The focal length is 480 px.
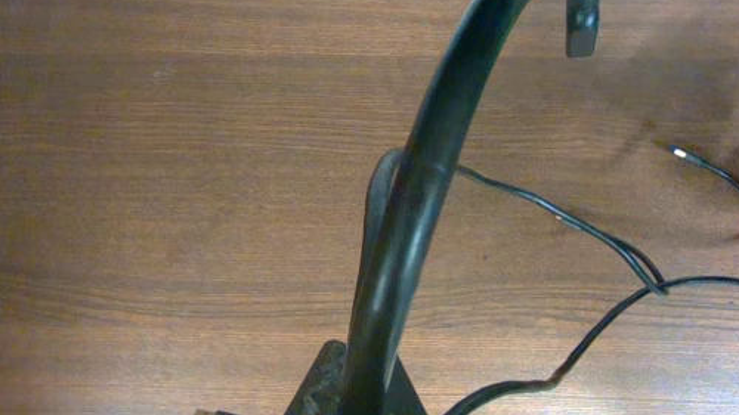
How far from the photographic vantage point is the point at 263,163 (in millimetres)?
482

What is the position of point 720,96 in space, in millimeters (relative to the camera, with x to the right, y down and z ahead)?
(364, -115, 491)

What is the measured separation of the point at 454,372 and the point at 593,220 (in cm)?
20.2

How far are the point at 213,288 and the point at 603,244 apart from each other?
38.3 centimetres

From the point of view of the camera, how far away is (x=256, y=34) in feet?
1.64

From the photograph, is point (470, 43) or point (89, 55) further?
point (89, 55)

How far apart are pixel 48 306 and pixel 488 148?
1.509 feet

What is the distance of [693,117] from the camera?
0.49 meters

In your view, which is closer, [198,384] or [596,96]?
[198,384]

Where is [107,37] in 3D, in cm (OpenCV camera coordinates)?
(-27.8, -18.0, 50.0)

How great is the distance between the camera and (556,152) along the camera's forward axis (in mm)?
483

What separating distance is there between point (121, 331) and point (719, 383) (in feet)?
1.87

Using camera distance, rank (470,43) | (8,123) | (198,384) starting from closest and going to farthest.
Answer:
(470,43) < (198,384) < (8,123)

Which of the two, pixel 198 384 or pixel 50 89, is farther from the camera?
pixel 50 89

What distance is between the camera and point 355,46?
0.50 m

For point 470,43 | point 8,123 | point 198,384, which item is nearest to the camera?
point 470,43

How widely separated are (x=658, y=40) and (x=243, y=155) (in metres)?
0.45

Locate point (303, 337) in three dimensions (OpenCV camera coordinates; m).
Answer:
(-0.063, 0.124, 0.459)

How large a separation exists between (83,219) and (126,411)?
190 millimetres

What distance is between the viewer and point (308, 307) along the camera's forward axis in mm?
463

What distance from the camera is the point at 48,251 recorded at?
0.47 m

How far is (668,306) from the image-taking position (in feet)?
1.52

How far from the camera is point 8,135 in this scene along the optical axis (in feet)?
1.59
